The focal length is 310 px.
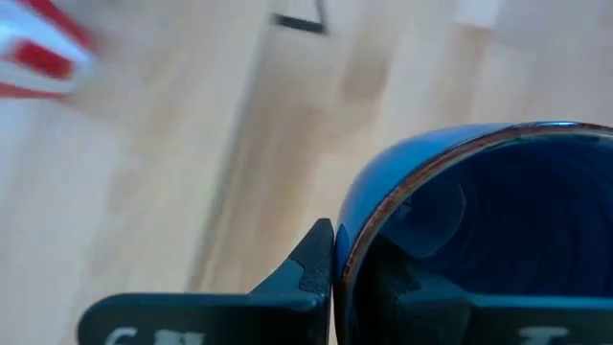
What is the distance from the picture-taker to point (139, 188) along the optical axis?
0.390 meters

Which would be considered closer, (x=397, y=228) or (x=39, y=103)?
(x=397, y=228)

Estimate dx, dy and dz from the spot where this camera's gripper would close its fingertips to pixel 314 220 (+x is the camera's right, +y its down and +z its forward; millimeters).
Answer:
(-4, 32, 241)

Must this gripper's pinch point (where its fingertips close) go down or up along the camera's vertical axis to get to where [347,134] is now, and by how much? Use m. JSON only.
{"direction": "up", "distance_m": 0.065}

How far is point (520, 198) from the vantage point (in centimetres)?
12.5

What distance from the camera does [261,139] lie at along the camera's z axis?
1.205 feet

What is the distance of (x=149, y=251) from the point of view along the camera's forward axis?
38.2 centimetres

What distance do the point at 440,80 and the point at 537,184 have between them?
0.823ft

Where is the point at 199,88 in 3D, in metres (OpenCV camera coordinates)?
(-0.137, -0.108, 0.385)

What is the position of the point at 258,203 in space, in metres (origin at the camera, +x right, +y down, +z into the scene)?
(-0.060, 0.033, 0.363)

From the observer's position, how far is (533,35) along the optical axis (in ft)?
1.063

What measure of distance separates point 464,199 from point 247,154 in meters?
0.271

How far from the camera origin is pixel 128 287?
0.383 meters

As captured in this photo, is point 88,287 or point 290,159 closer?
point 290,159

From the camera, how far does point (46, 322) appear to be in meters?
0.400

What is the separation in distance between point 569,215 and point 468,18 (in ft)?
0.986

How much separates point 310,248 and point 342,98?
297mm

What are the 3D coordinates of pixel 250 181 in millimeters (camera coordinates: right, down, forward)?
(-69, 7, 366)

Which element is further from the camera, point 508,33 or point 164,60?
point 164,60

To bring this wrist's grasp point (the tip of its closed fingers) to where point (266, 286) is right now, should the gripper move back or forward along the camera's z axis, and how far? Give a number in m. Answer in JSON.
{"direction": "back", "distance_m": 0.048}

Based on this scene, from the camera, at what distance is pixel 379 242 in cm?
8.3

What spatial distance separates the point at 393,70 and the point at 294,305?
0.352 metres

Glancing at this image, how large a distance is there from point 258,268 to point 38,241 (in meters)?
0.307

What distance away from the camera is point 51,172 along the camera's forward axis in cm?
41.2

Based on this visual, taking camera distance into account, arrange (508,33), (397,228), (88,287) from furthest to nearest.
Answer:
(88,287), (508,33), (397,228)

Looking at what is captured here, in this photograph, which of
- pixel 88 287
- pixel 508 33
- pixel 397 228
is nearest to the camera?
pixel 397 228

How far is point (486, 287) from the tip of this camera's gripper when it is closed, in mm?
75
